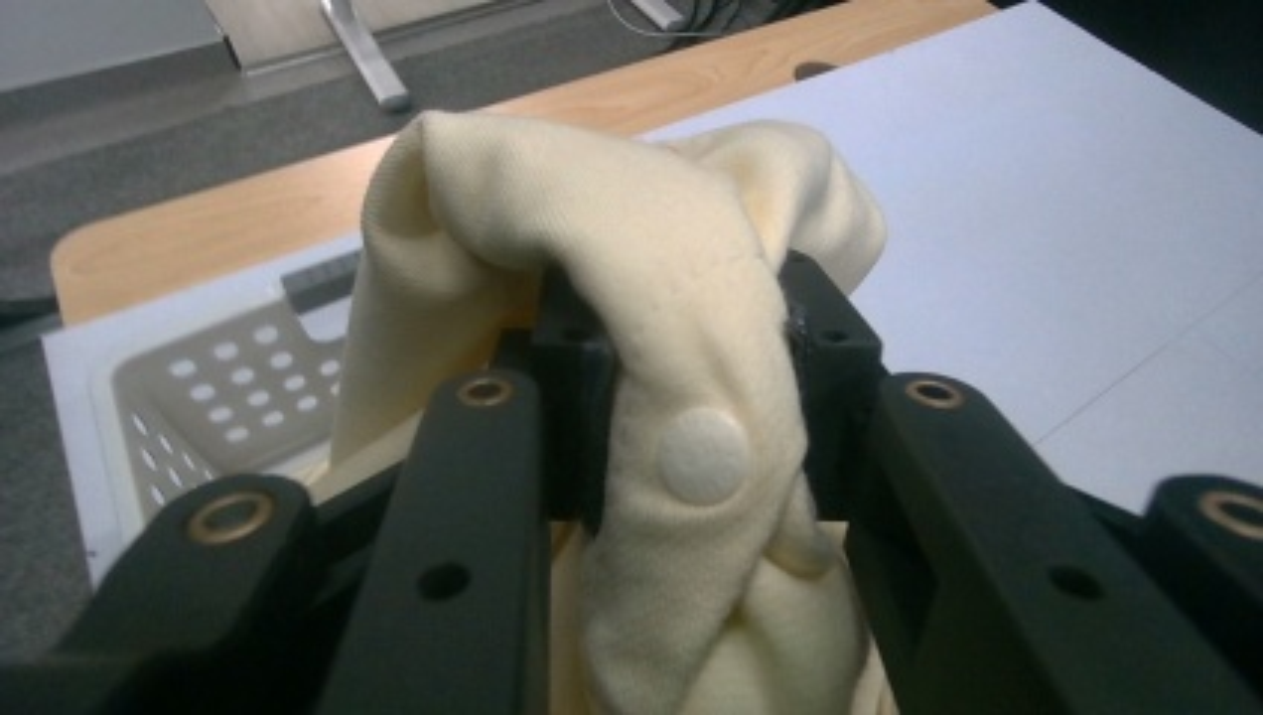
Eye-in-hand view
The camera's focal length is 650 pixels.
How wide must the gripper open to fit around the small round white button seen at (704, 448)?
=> About 1.1 centimetres
